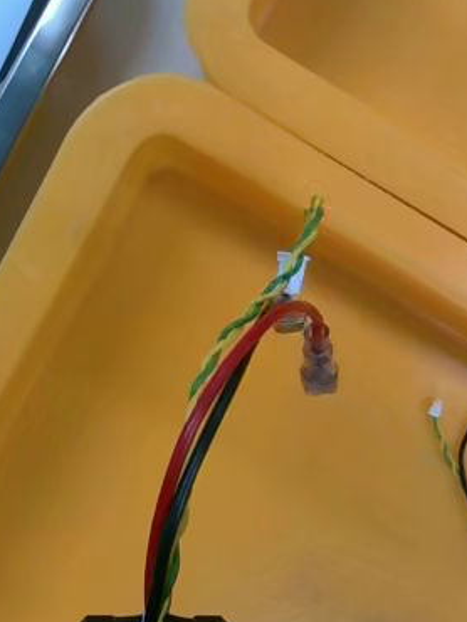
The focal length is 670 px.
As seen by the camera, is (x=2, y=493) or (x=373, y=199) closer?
(x=373, y=199)

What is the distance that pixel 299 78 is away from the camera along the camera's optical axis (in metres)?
0.166

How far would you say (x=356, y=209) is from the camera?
0.173 m

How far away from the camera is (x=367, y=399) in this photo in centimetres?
25.0

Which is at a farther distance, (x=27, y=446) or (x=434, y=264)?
(x=27, y=446)

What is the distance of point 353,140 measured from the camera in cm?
17.0

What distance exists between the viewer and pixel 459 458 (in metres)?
0.256

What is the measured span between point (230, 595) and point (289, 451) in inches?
2.49

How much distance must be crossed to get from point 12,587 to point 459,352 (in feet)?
0.627

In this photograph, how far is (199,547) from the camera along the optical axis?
0.833 ft

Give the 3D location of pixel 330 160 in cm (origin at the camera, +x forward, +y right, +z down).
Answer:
(17.0, 2.4, -3.8)

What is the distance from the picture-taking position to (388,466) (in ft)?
0.838

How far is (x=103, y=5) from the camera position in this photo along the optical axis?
222 millimetres

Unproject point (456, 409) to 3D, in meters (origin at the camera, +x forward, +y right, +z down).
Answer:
(0.254, 0.081, 0.036)

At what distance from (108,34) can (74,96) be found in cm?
2.4

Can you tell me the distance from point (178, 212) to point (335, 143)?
0.077 metres

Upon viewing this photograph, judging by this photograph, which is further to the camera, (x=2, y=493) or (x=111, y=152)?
(x=2, y=493)

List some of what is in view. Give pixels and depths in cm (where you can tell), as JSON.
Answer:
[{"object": "yellow bin", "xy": [126, 115], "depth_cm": 16.3}, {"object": "cable", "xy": [197, 412]}]
